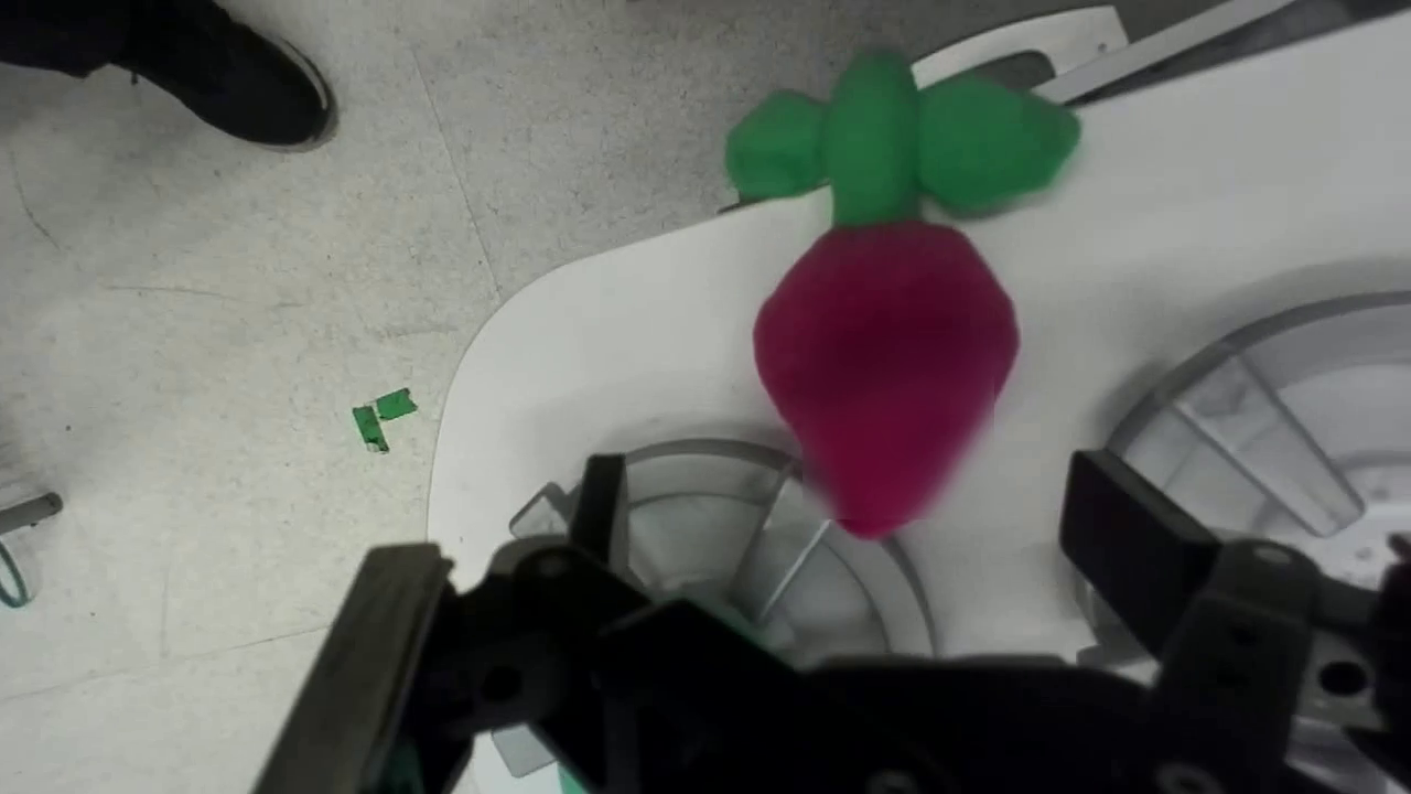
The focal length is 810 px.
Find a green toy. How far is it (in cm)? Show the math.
Location: (967, 141)
Opposite edges: (726, 154), (1074, 115)
Apparent span = sqrt((1074 - 726)**2 + (154 - 115)**2) = 350 px
Actual span ~ 8.9 cm
Depth = focal length * actual span / apparent span = 810 * 8.9 / 350 = 20.6 cm
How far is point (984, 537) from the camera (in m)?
0.224
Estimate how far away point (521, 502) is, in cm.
25.8
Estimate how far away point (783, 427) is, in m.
0.233
